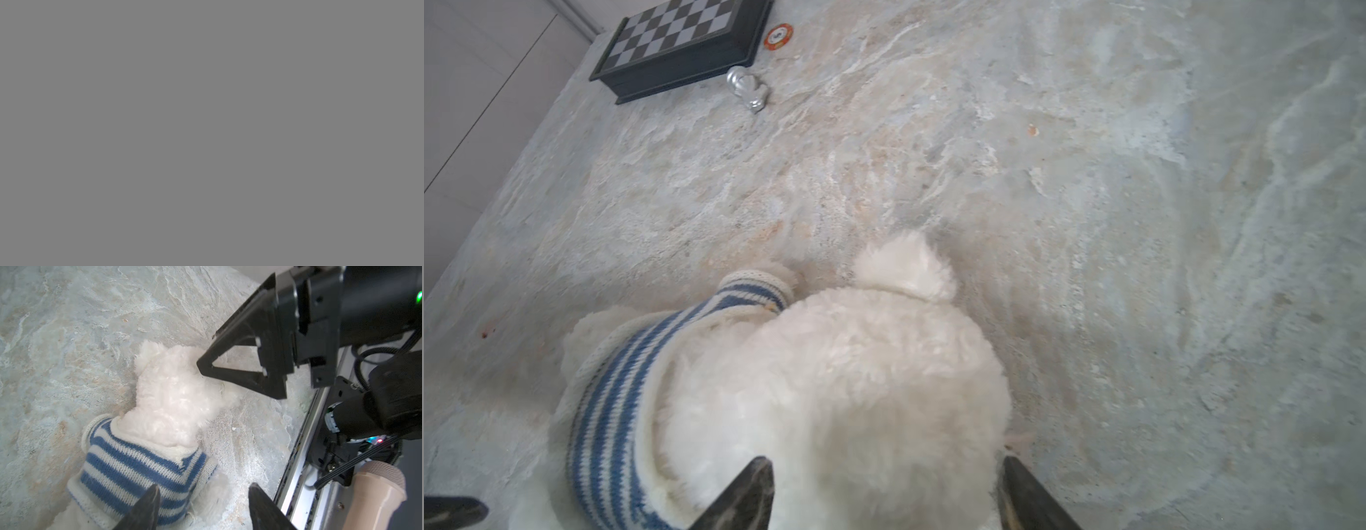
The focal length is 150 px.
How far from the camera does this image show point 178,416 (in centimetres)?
15.6

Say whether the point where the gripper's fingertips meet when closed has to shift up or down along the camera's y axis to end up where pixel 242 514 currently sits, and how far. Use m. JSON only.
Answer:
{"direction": "down", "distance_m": 0.093}

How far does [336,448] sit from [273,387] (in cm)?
23.3

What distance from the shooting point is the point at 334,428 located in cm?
25.7

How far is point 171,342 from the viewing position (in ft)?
1.002

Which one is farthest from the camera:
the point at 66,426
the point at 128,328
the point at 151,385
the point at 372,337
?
the point at 128,328

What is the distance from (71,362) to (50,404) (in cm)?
7.5

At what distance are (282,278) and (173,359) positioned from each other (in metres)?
0.120

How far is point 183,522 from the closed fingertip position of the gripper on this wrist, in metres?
0.092

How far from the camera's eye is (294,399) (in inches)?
11.51

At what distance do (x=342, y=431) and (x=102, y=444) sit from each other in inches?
14.04

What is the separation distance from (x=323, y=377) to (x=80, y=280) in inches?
19.77

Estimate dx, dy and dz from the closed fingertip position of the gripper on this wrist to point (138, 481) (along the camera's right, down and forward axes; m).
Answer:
(-0.057, 0.011, 0.036)

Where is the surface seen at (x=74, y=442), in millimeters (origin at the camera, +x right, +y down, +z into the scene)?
(-191, 50, 218)

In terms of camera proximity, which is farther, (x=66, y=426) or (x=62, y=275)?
(x=62, y=275)

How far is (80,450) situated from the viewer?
0.706 ft

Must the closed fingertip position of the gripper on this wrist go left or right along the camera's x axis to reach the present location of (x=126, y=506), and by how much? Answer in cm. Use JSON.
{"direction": "left", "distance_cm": 6.5}

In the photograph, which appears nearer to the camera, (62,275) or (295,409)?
(295,409)

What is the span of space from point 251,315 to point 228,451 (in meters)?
0.194

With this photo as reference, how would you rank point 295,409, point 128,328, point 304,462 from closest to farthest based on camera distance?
point 304,462 → point 295,409 → point 128,328

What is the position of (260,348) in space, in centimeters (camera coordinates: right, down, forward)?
(3.8, -3.6, 9.8)

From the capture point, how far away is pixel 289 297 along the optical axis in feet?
0.248

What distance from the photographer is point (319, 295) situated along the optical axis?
0.073 m

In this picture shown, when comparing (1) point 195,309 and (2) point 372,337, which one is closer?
(2) point 372,337

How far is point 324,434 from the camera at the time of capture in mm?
259

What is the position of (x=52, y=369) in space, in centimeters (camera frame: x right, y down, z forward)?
(-26.1, -6.1, 25.4)

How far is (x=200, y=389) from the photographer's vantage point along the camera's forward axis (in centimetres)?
16.8
